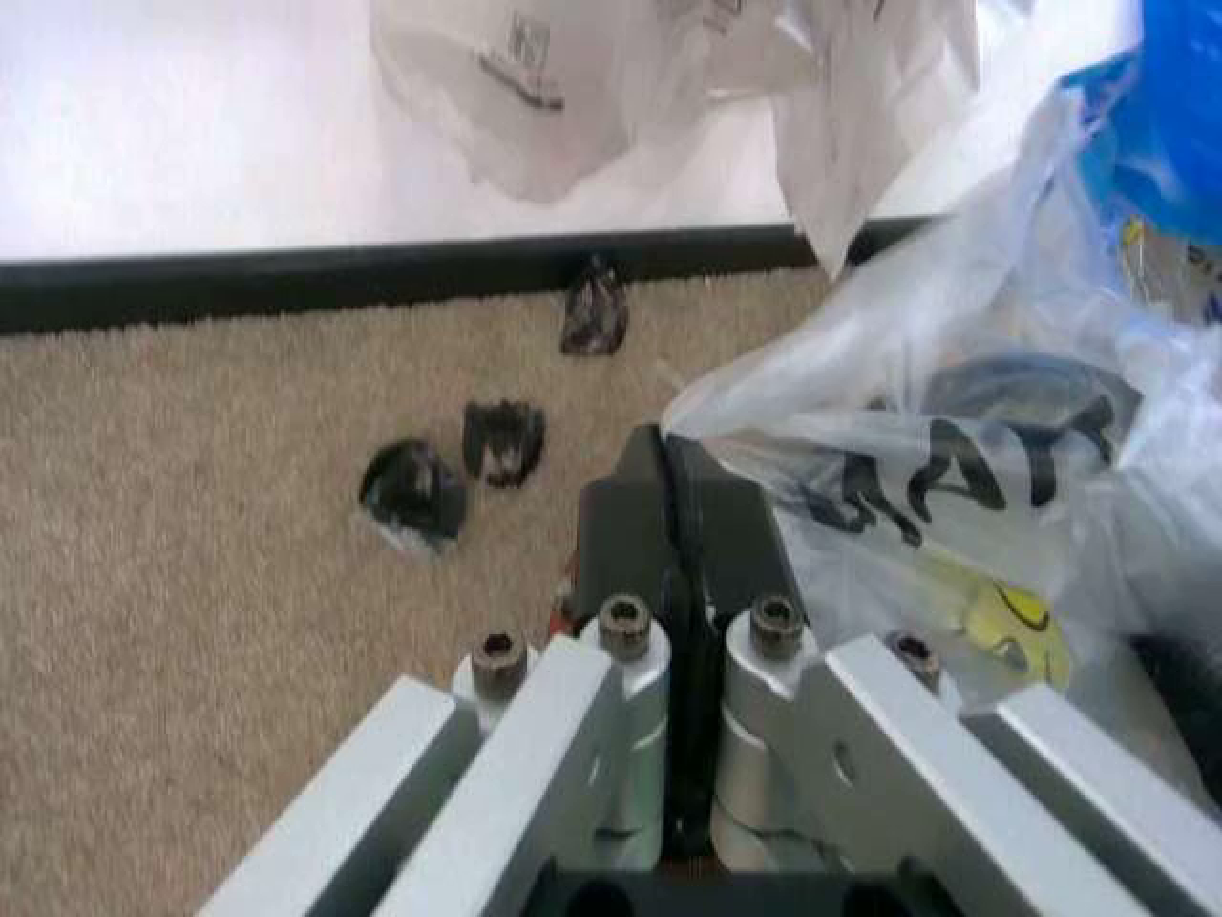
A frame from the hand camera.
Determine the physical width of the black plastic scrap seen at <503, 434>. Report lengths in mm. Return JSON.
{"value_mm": 61}
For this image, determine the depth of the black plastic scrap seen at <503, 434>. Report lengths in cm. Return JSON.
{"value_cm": 48.9}
